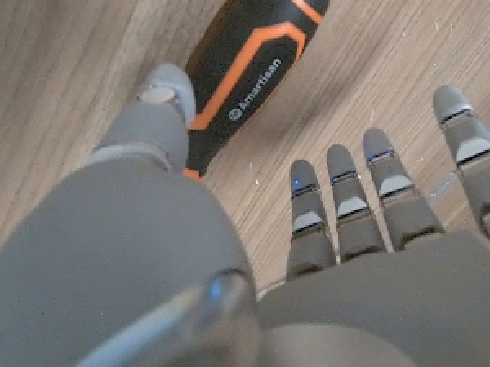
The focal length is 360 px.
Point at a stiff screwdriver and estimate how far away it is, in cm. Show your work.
Position in the image: (249, 53)
Opposite edges: (209, 33), (275, 86)
Span in the image = √((275 − 209)² + (86 − 33)²) = 85 px
Actual span ≈ 3.5 cm
Depth = focal length × actual span ÷ span in the image = 360 × 3.5 ÷ 85 = 14.8 cm
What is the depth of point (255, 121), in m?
0.22
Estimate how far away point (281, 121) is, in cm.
23.2
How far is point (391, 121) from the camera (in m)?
0.28
